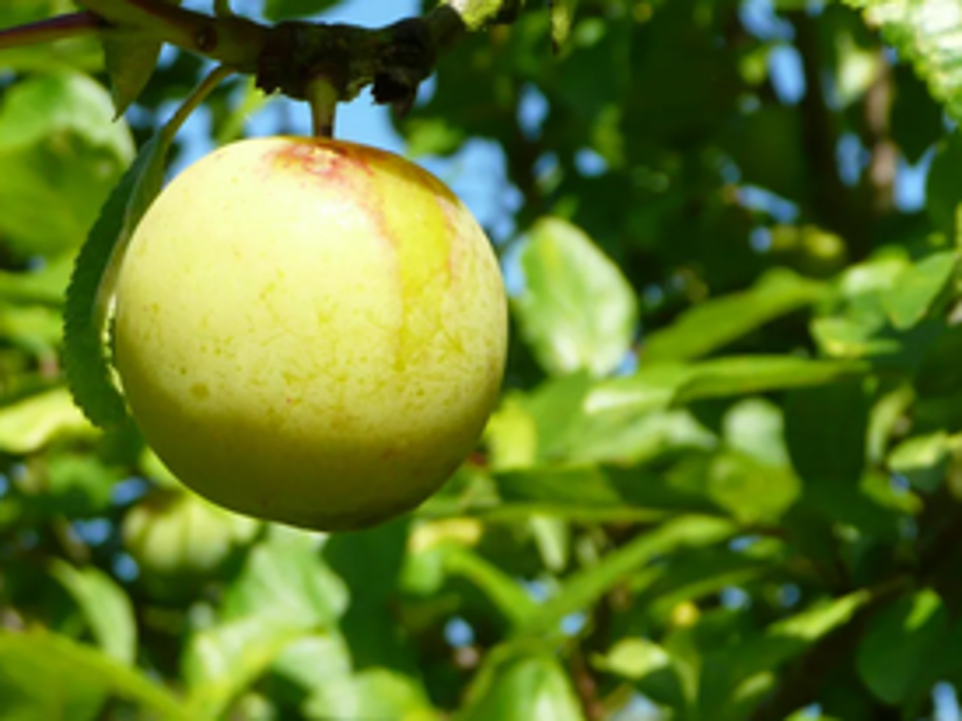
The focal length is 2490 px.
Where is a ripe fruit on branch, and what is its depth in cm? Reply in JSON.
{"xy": [309, 330], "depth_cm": 24.6}
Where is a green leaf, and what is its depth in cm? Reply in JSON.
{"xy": [113, 677], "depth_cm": 37.3}
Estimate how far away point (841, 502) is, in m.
0.342
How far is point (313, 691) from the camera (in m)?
0.418
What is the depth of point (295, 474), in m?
0.248
